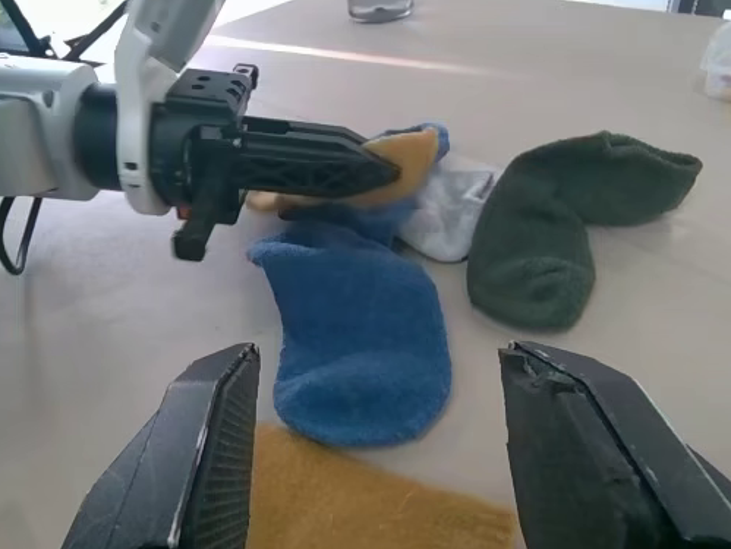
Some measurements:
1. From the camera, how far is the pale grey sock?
It's about 14.1 inches away.
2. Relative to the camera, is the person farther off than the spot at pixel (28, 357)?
This photo doesn't show any person.
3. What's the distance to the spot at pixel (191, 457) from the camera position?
The spot at pixel (191, 457) sits about 2.6 inches away.
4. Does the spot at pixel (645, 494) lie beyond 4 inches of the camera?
no
